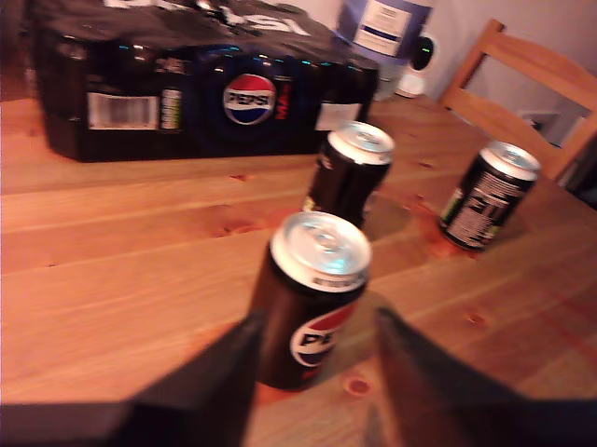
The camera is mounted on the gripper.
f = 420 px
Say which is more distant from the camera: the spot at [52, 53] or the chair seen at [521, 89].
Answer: the chair seen at [521, 89]
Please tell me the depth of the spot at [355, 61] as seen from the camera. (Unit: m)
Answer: 0.534 m
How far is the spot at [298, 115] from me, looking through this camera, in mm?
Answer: 516 mm
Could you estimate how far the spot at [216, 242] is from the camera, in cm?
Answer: 38.5 cm
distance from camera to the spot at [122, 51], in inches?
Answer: 14.8 in
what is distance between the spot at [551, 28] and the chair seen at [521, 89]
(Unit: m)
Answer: 0.201 m
